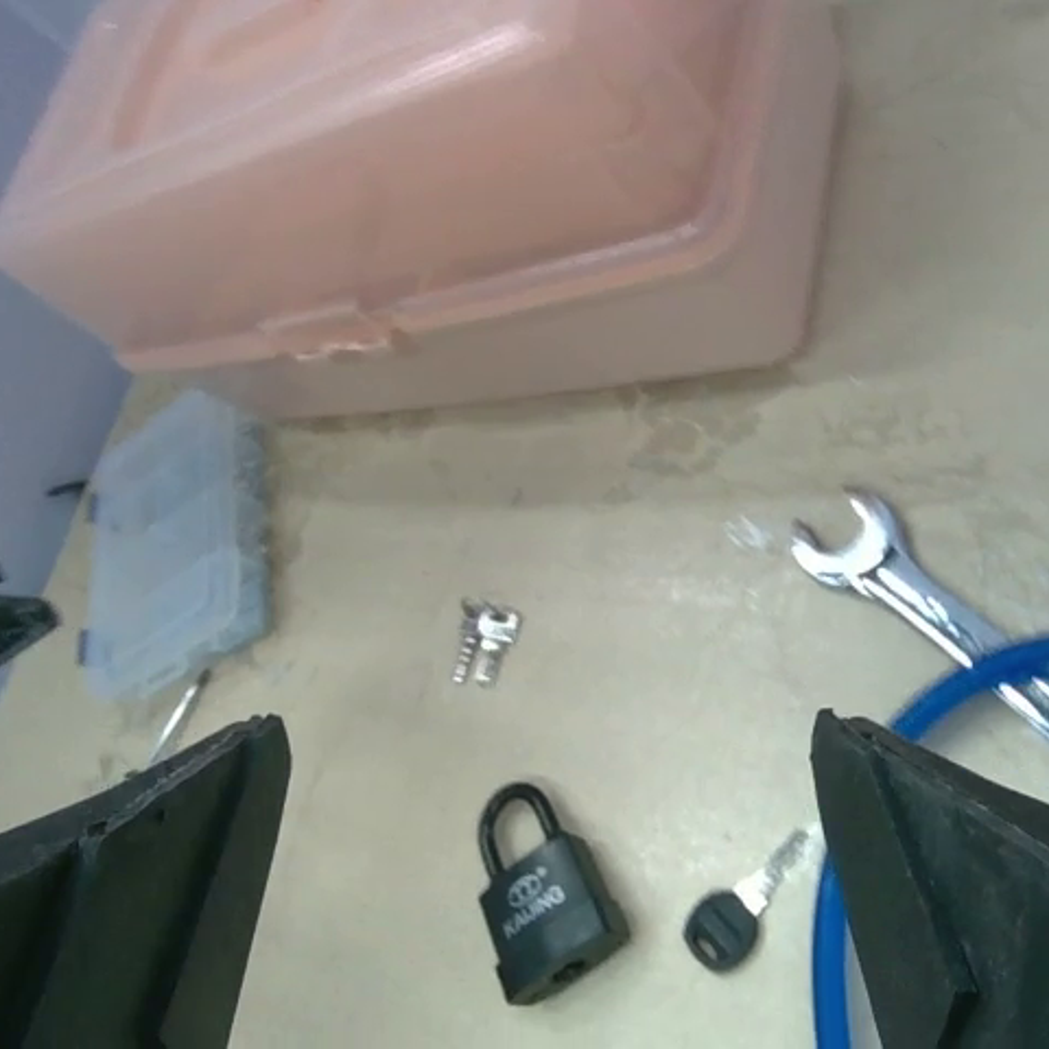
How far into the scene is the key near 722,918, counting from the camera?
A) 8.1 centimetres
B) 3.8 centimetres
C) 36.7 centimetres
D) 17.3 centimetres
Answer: C
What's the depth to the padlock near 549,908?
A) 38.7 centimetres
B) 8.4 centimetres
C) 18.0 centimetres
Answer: A
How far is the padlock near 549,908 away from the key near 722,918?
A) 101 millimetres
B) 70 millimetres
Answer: B
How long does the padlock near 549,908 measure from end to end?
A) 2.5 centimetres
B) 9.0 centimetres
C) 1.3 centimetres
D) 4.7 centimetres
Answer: B
